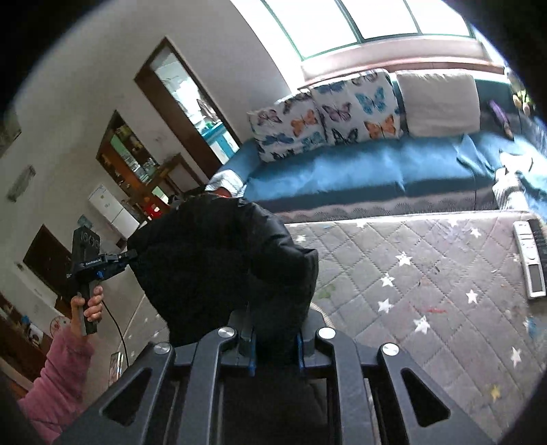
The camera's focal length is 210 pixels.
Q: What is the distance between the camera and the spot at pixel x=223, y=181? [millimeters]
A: approximately 1521 mm
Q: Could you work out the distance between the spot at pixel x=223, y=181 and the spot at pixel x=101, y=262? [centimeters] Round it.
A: approximately 128 cm
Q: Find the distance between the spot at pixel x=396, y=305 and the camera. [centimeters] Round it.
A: approximately 28 cm
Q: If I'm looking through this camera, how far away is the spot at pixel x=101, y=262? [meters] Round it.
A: approximately 0.33 m
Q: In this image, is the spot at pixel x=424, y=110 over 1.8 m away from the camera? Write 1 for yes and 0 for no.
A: 0
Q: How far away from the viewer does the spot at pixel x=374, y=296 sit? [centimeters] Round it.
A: approximately 31 cm
